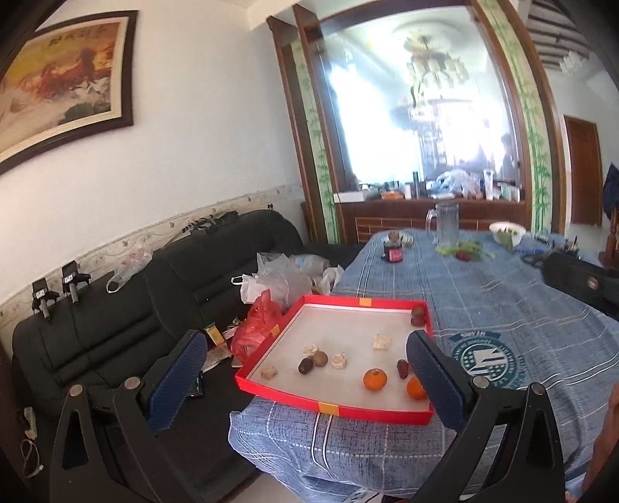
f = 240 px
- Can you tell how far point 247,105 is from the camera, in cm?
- 144.2 centimetres
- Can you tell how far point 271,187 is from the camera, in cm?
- 174.5 centimetres
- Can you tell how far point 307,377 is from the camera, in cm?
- 31.5 centimetres
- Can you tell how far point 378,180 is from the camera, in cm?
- 153.5 centimetres
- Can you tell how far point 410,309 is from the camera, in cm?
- 43.5 centimetres
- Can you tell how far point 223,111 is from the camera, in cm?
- 130.2 centimetres
